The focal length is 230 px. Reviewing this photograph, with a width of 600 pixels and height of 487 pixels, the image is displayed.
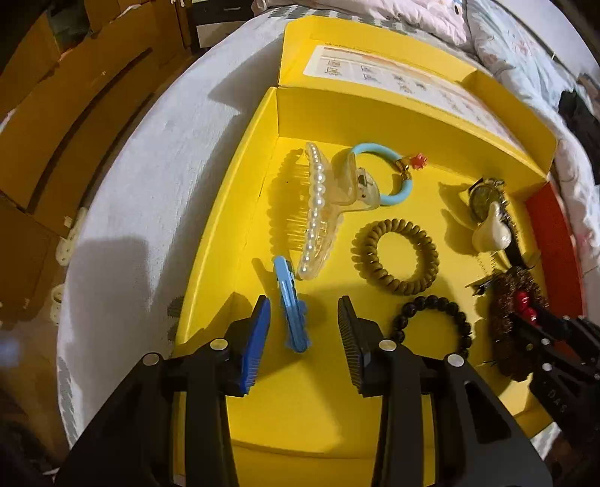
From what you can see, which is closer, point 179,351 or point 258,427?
point 179,351

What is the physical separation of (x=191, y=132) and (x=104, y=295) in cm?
16.1

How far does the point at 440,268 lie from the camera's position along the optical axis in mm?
147

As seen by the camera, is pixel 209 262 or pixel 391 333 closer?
pixel 209 262

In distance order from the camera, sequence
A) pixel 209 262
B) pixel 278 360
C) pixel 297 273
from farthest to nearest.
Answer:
pixel 297 273 → pixel 278 360 → pixel 209 262

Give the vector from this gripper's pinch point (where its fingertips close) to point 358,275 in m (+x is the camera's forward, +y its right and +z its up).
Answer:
(0.014, 0.037, 0.015)

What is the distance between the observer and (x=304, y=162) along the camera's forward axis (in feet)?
0.599

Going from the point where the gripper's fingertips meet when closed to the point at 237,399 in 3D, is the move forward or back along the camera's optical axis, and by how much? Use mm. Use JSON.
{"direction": "back", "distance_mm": 20}

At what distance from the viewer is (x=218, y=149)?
170 mm

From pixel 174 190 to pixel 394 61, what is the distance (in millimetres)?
343

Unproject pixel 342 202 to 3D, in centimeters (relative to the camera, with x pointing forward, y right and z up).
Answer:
(13.6, 2.4, 2.5)

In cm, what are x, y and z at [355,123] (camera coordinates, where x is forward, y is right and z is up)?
(17.2, 4.6, 10.2)

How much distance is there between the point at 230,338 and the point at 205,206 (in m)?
0.101

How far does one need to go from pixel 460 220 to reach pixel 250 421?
21.8 cm

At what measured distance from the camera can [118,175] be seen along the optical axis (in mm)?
176

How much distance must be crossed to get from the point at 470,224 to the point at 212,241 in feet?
0.660

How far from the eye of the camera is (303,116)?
0.569 feet

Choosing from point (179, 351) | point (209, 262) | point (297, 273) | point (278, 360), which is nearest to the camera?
point (179, 351)

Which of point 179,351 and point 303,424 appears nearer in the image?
point 179,351

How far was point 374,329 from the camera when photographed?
0.086 meters

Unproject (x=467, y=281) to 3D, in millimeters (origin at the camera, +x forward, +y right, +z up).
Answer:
(143, 127, -29)

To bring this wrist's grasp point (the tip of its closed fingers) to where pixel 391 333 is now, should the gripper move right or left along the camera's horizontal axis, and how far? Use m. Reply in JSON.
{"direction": "right", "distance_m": 0.055}

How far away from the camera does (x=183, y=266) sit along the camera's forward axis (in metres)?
0.137

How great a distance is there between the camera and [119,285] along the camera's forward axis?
0.130 m

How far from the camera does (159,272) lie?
134 mm

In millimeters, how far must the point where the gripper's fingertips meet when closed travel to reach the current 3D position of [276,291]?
18

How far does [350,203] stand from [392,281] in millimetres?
56
